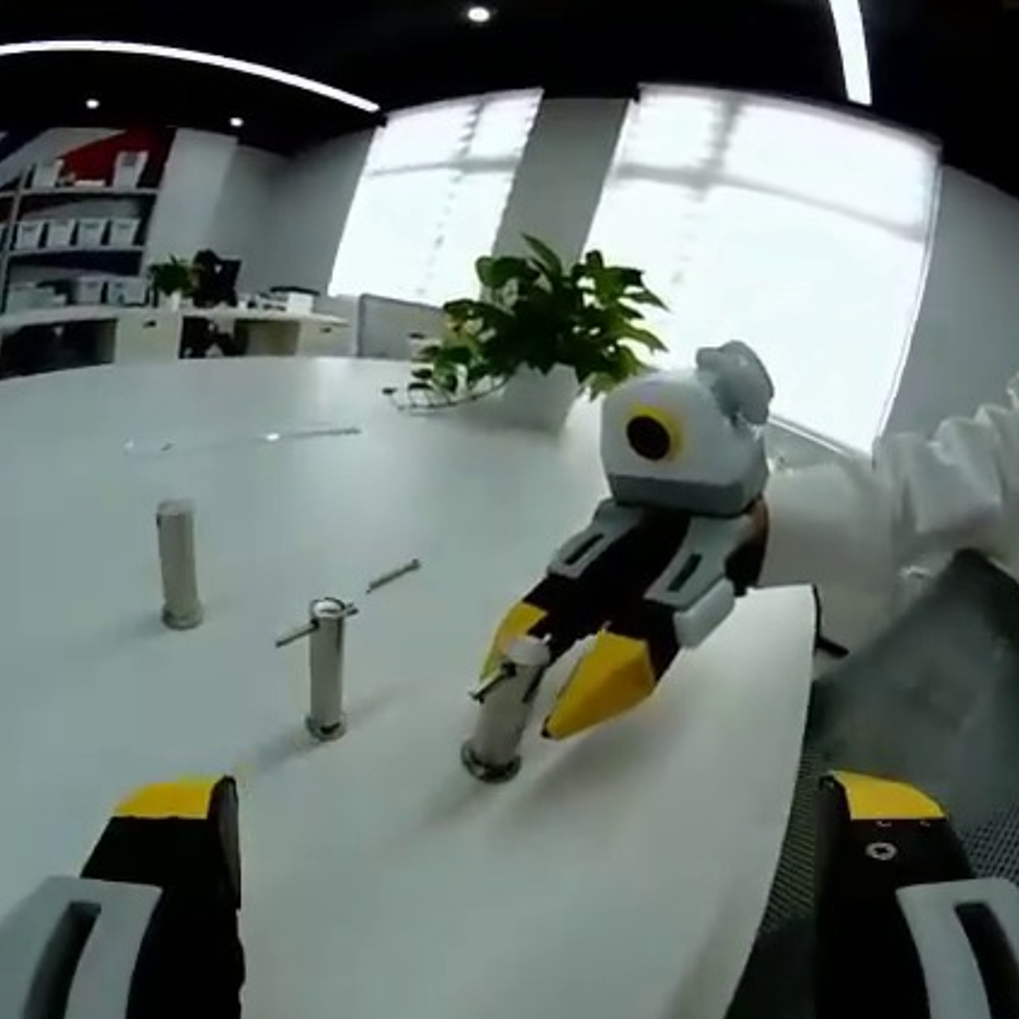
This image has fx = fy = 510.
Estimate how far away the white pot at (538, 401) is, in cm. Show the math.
Physical size ≈ 13.4 cm
Edges: (502, 399), (574, 399)
Size in the image = 574 − 502 = 72 px
Depth = focal length × physical size ÷ size in the image = 510 × 13.4 ÷ 72 = 94.9 cm
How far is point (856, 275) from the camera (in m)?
1.747
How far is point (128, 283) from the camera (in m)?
3.232
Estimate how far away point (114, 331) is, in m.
1.894
